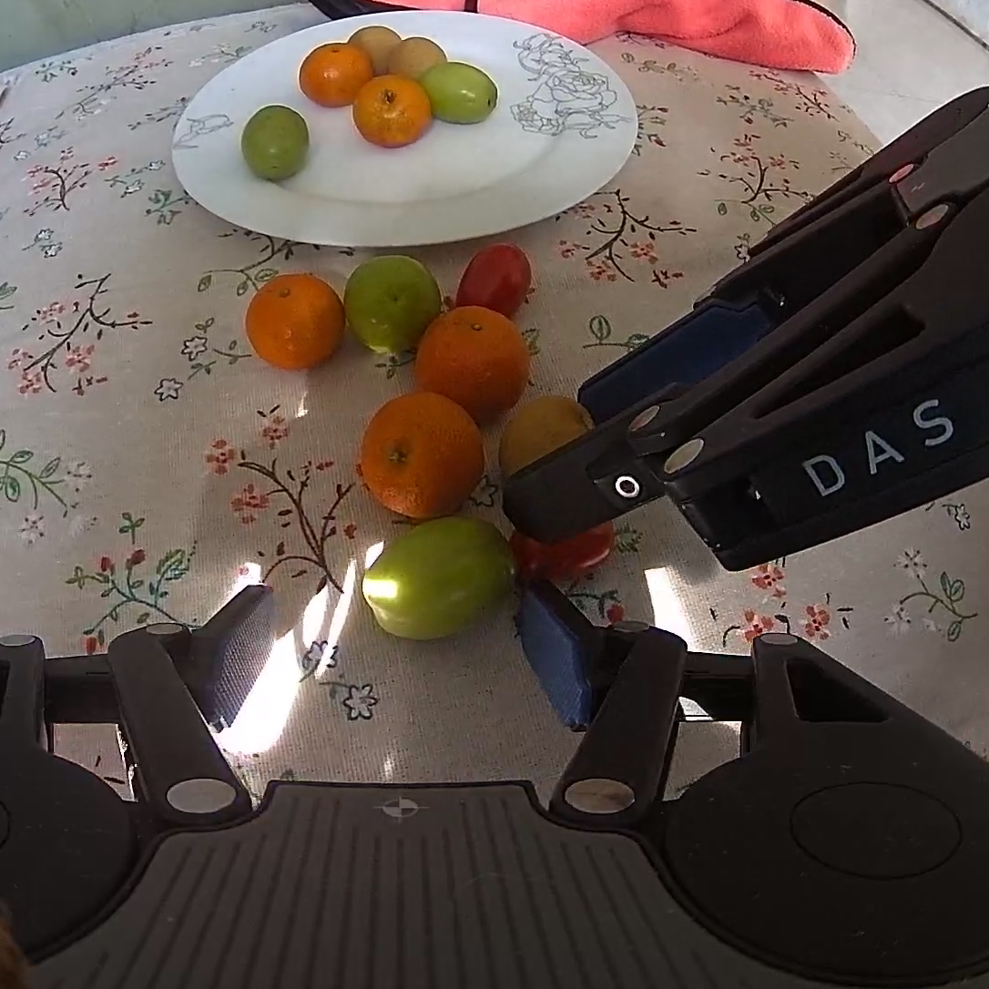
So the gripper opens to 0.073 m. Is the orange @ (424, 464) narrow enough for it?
yes
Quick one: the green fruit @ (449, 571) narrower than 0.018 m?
no
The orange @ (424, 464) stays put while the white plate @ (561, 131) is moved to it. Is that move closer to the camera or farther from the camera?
closer
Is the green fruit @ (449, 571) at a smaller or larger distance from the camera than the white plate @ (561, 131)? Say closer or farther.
closer
